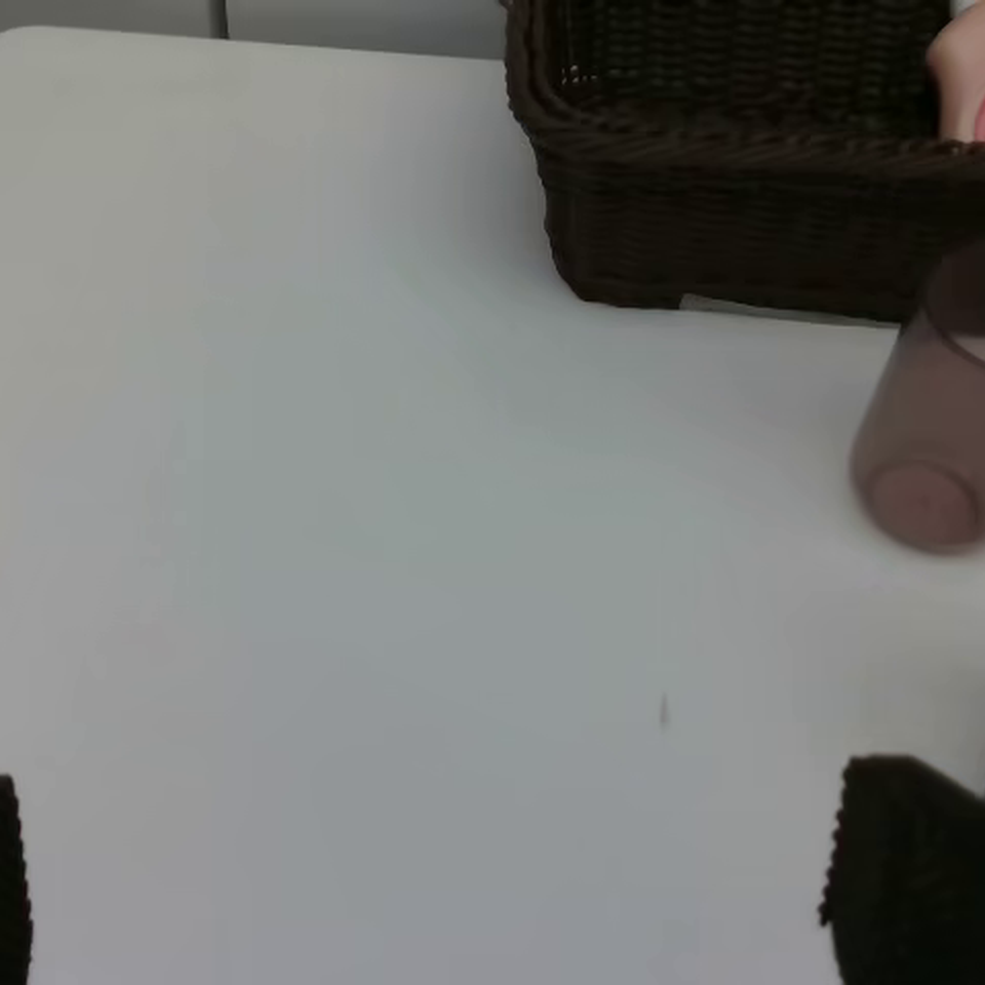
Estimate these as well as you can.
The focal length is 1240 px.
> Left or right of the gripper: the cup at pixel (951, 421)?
right
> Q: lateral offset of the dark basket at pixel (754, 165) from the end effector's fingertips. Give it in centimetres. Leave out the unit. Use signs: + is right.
12.8
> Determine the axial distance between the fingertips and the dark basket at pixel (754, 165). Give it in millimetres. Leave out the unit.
357
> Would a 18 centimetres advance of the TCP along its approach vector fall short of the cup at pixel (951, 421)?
yes
